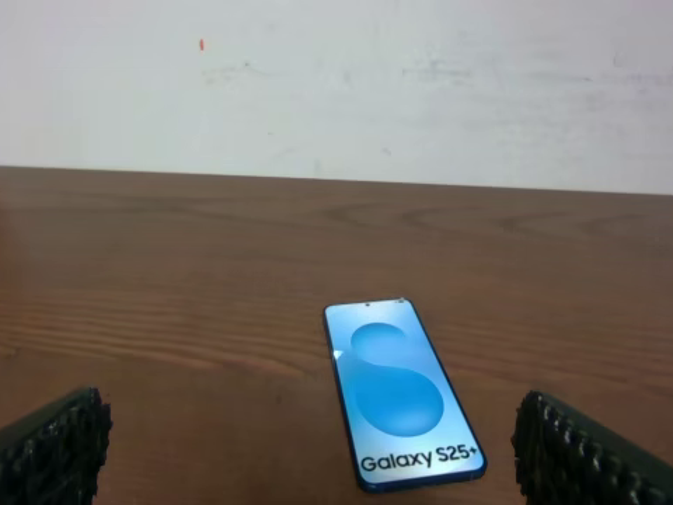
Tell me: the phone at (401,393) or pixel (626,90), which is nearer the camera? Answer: The phone at (401,393).
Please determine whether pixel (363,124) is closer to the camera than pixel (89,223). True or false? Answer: False.
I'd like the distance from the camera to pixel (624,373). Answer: 13.0 in.
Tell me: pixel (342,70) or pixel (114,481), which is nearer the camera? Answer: Pixel (114,481).
